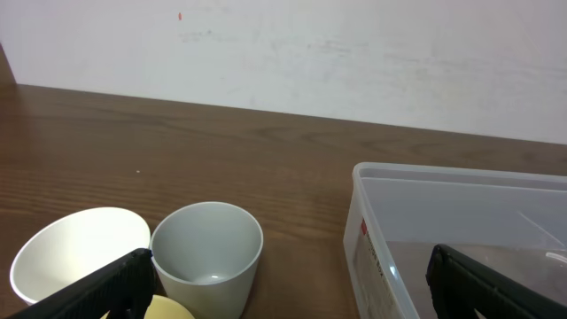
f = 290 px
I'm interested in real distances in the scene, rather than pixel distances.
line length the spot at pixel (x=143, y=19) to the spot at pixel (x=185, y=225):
448 millimetres
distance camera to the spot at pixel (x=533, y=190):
325 millimetres
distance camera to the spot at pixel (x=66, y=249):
208 millimetres
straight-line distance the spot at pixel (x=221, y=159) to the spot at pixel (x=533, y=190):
398 millimetres
